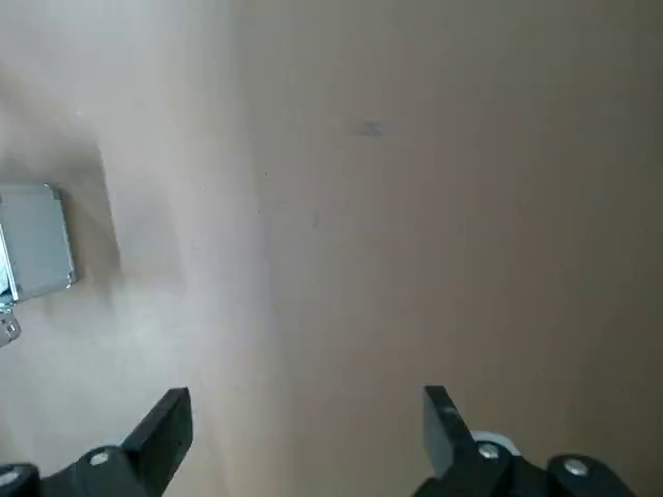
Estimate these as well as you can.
**How far away does the silver case seen at column 37, row 242 sit from the point where this was shot (centimeters)?**
56.4 cm

**What's the range from the camera to the surface at column 578, row 173 (centimeters)?**
56.1 cm

**Depth estimate for the surface at column 465, row 410, please. I need it in centimeters.**
62.7 cm

**What's the camera's distance to the surface at column 233, row 164 (centimeters)?**
59.3 cm

